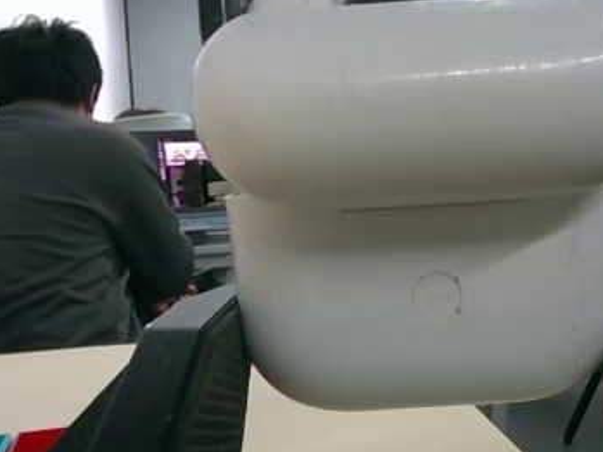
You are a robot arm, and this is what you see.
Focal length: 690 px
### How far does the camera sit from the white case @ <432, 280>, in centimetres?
8 cm or so.

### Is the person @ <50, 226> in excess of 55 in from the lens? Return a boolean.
false

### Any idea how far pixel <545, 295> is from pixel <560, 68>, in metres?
Estimated: 0.03 m.

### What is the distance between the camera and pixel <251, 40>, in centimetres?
About 8 cm.

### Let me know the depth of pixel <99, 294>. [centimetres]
Roughly 112 cm from the viewpoint.

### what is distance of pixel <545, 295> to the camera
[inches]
About 3 in.

